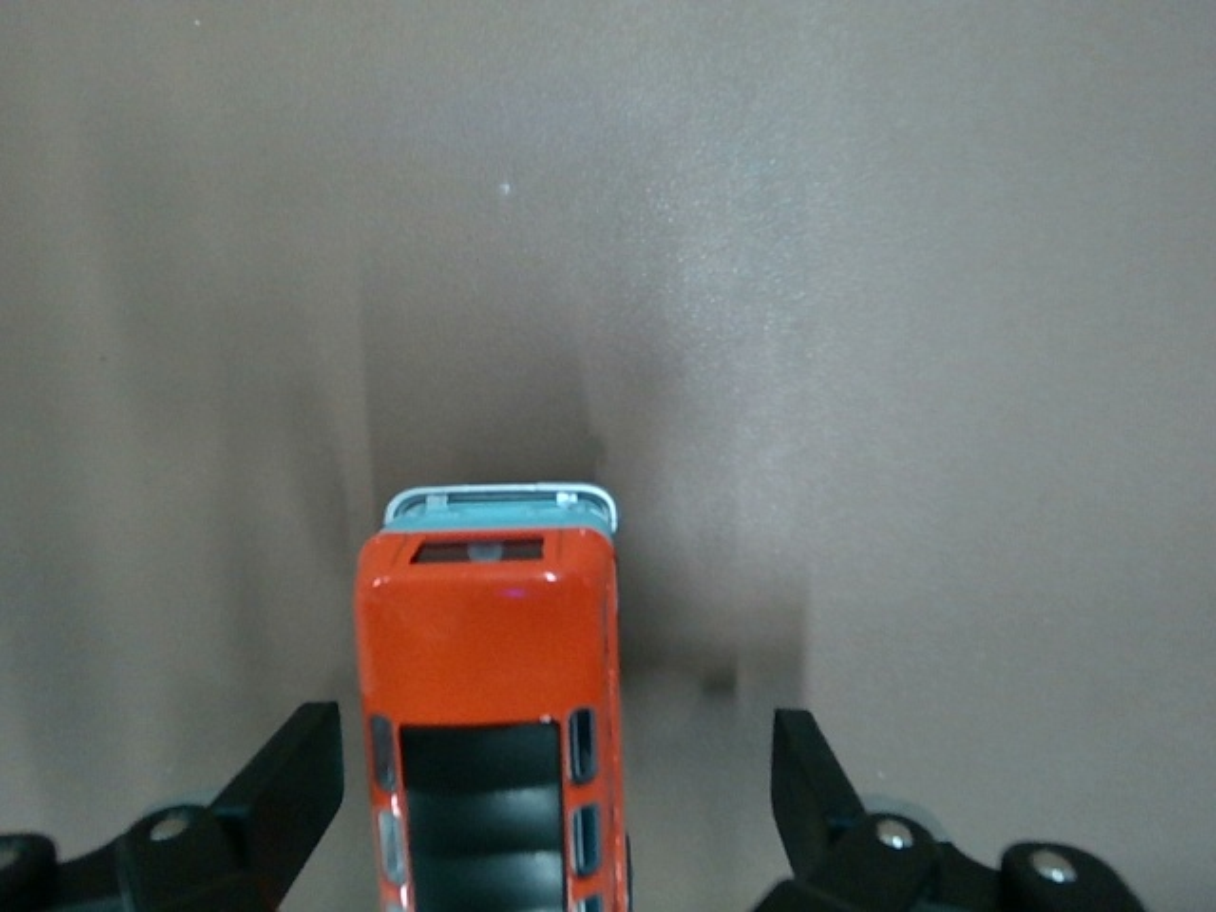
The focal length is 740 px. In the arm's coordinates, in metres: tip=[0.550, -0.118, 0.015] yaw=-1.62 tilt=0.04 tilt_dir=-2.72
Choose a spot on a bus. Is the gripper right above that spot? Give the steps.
Bus: at (496, 730)
Spot straight below the gripper: (564, 726)
Gap right in the picture: about -0.009 m
Gap up in the picture: about 0.020 m
Picture right, in the arm's axes = (cos(yaw), sin(yaw)) = (cos(-1.62), sin(-1.62)) = (-0.049, -0.999)
Picture up, in the arm's axes = (-sin(yaw), cos(yaw)) = (0.999, -0.049)
Move = gap right * picture right + gap up * picture up = -0.009 * (-0.049, -0.999) + 0.020 * (0.999, -0.049) = (0.020, 0.008) m
New position = tip + move = (0.550, -0.118) + (0.020, 0.008) = (0.570, -0.110) m
Distance to move = sqrt(0.020^2 + 0.008^2) = 0.022 m
Lined up (within 0.02 m)? 0.022 >= 0.02, so no
